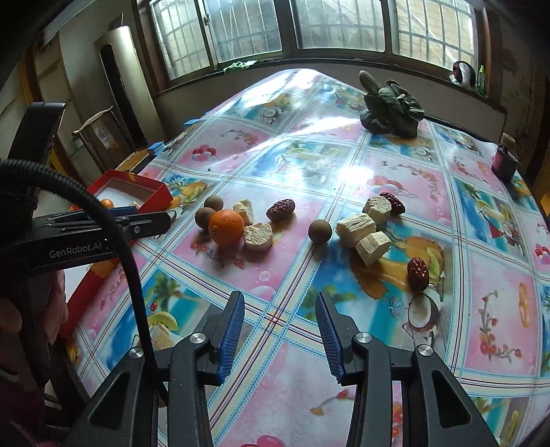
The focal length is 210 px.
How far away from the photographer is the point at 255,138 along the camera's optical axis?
34.7cm

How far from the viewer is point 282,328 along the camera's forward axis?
148 mm

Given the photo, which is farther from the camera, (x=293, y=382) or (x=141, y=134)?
(x=141, y=134)

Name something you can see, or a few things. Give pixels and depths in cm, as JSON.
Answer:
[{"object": "loose orange", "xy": [226, 227], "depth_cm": 18.3}, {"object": "bench", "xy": [343, 396], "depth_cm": 11.0}, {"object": "pale chunk", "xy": [259, 237], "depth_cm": 19.0}, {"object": "dark leafy plant", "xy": [391, 107], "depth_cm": 29.4}, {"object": "lone brown fruit", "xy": [319, 231], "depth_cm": 17.9}]

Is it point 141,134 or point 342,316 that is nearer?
point 342,316

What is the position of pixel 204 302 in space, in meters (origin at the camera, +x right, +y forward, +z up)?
(-0.063, 0.170, -0.050)

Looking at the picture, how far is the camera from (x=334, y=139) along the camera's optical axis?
32.0cm

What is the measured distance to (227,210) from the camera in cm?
19.2

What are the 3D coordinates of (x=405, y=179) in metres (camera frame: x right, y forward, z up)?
(0.170, 0.233, 0.086)

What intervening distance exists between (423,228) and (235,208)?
0.197 meters

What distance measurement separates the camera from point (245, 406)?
0.373 ft

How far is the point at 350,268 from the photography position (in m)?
0.172

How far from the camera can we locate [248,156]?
0.320 m

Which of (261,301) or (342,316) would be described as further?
(261,301)

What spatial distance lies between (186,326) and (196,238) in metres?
0.099

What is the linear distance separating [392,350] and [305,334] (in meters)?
0.081

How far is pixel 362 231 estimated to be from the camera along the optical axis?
0.167 m

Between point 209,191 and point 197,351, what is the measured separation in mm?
242
